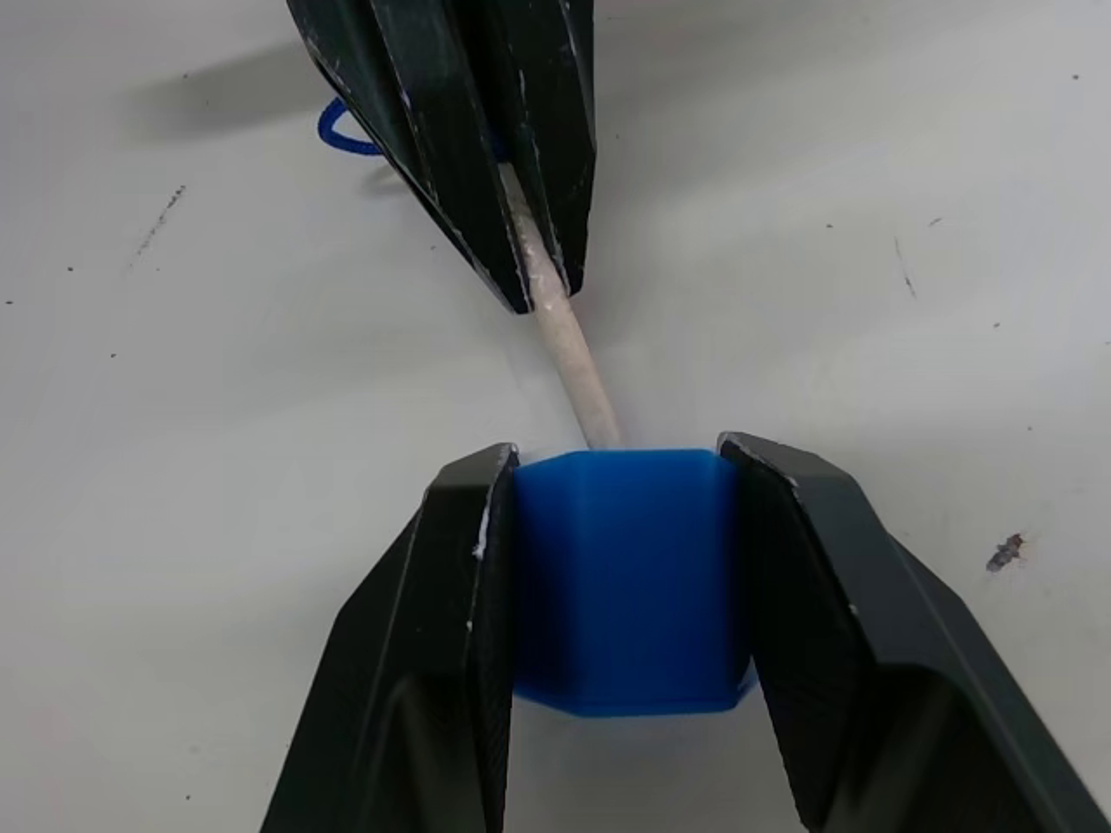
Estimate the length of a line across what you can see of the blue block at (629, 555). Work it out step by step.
Actual size: about 3.0 cm
Edge pixels: (628, 452), (633, 714)
Size in the image = sqrt((633 - 628)^2 + (714 - 452)^2) = 262 px
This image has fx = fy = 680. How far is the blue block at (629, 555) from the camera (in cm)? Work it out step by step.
Distance = focal length * actual size / size in the image = 680 * 3.0 / 262 = 7.8 cm
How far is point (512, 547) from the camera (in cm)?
8.6
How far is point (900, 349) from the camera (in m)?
0.109
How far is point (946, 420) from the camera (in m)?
0.105
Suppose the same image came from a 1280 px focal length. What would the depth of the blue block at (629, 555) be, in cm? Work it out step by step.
Distance = focal length * actual size / size in the image = 1280 * 3.0 / 262 = 14.7 cm
